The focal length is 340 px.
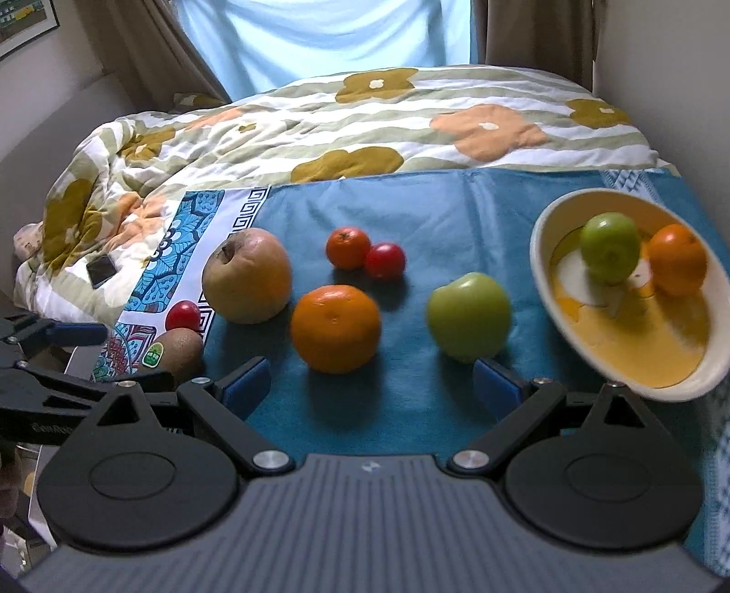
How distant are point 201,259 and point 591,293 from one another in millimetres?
358

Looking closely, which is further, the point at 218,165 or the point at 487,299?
the point at 218,165

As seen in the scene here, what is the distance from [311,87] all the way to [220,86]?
641 mm

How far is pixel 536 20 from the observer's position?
3.037ft

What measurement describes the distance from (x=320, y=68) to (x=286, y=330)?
1.48 meters

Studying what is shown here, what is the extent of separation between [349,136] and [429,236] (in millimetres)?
612

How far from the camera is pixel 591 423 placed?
6.3cm

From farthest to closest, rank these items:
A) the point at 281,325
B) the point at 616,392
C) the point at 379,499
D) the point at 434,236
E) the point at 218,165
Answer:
1. the point at 218,165
2. the point at 434,236
3. the point at 281,325
4. the point at 616,392
5. the point at 379,499

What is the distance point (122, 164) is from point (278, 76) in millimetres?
856

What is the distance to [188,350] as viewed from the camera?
0.22 m

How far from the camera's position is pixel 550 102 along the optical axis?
31.77 inches

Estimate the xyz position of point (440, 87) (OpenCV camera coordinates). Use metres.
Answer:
(0.219, -0.597, 0.916)

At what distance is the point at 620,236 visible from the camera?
192mm

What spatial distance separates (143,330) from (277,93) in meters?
1.10

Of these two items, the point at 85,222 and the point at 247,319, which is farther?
the point at 85,222

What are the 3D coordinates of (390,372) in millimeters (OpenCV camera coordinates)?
(14, 60, 218)

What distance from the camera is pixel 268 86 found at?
1.39m

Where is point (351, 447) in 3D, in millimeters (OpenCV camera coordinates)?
(-11, 101, 189)

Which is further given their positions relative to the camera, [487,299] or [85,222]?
[85,222]

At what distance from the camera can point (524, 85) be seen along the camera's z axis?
2.880ft

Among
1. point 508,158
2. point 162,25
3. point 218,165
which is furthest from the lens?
point 162,25

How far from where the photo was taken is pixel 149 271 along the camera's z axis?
0.32 meters

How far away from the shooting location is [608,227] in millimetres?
198
